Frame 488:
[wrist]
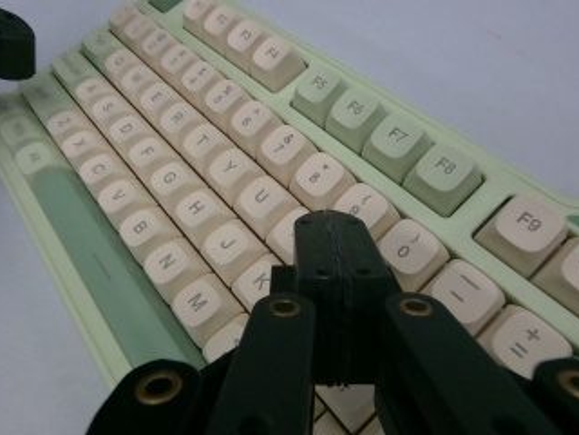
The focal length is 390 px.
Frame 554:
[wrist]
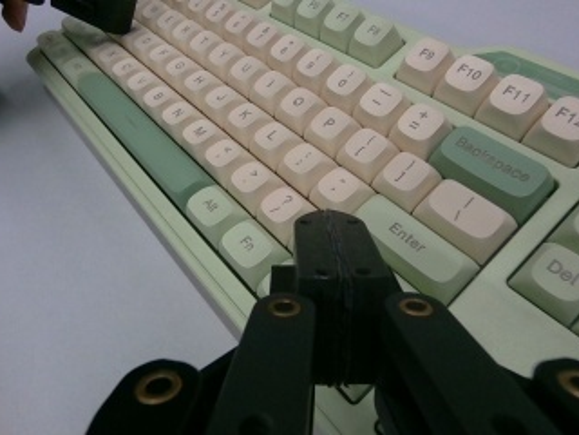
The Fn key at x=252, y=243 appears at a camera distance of 0.137 m.
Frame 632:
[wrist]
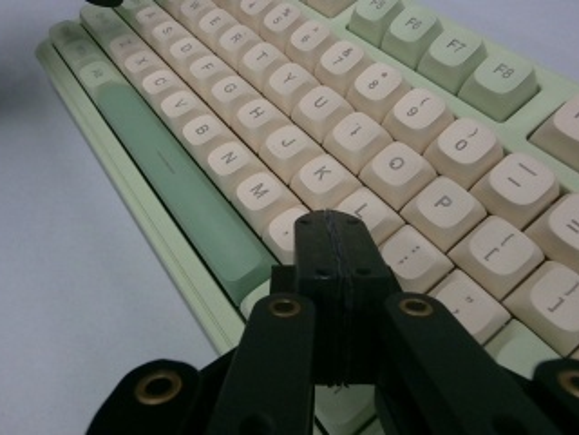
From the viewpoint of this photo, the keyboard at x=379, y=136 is 0.129 m away.
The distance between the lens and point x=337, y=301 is 0.071 m.
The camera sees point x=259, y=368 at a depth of 0.053 m.
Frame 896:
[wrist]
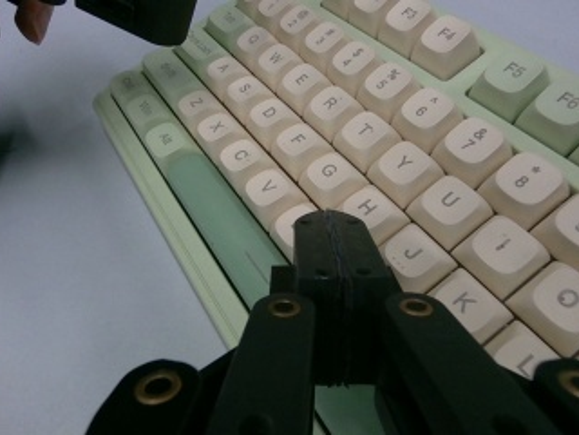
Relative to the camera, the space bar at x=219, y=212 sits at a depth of 0.134 m.
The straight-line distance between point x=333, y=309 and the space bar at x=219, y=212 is 0.073 m.
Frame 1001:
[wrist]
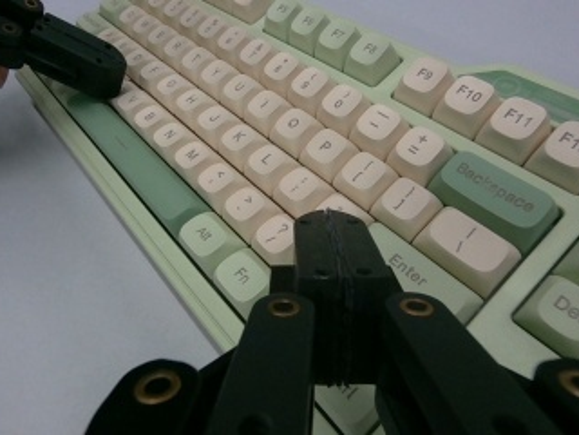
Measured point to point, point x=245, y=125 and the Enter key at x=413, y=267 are 0.093 m apart.
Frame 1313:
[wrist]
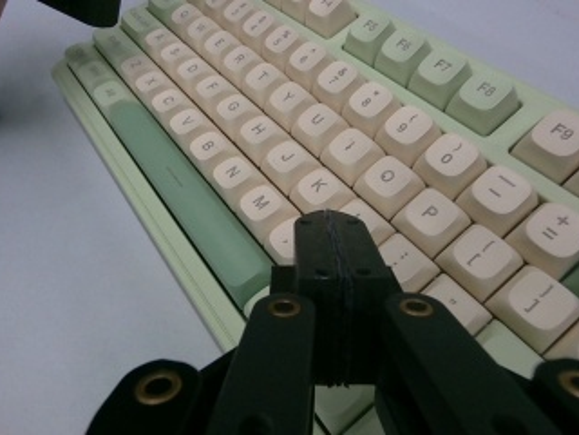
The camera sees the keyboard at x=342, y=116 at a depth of 0.155 m.
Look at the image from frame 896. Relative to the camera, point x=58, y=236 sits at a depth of 0.182 m.
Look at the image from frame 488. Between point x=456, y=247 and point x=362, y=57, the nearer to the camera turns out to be point x=456, y=247.
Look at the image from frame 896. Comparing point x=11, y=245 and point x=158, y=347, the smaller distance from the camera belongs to point x=158, y=347.
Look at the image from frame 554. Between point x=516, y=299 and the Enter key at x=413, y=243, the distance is 0.032 m.
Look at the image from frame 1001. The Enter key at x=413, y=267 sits 0.120 m from the camera.
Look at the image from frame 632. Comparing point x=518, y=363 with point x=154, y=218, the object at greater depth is point x=154, y=218.
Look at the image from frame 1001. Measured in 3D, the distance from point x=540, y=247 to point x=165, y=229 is 0.132 m.
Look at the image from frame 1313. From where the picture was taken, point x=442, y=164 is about 0.128 m away.
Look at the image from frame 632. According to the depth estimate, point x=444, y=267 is 0.106 m from the camera.
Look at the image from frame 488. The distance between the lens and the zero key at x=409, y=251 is 0.113 m.
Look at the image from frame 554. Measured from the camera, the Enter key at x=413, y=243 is 0.122 m away.
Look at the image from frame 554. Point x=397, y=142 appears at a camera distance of 0.146 m.
